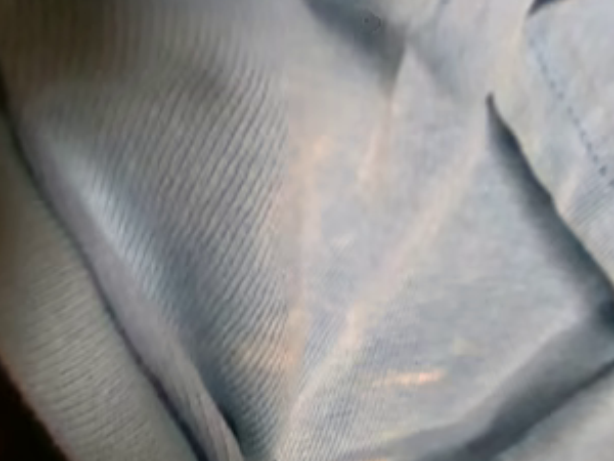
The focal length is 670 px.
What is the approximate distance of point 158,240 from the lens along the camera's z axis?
0.289 feet

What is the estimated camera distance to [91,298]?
0.284 feet

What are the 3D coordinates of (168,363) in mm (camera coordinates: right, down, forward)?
(-19, 19, 91)

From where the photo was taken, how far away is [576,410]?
163 millimetres

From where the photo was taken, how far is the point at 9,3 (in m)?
0.078

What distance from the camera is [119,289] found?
8.8 centimetres

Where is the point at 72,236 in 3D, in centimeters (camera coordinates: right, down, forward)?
(-3.1, 0.1, 8.5)

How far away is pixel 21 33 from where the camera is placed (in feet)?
0.258

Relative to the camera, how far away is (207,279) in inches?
3.58

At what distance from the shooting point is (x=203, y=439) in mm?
88

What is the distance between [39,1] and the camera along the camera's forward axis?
3.10 inches

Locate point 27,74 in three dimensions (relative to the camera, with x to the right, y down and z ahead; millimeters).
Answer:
(-35, -19, 79)

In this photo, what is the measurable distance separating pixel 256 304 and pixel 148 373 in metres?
0.018
